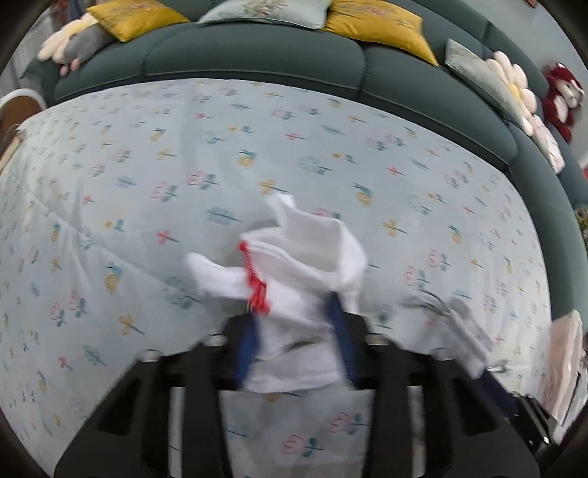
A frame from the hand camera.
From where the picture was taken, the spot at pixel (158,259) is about 124 mm away.
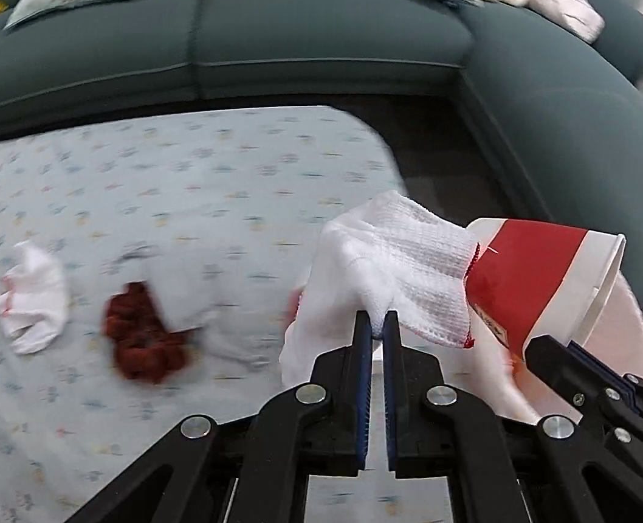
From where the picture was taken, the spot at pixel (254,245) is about 343 mm away.
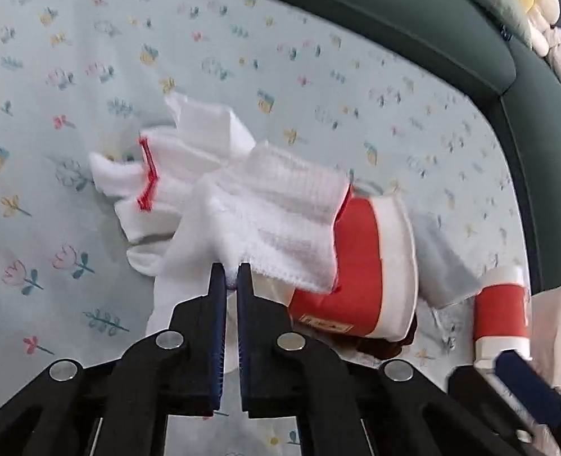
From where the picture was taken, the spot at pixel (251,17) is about 279 mm away.
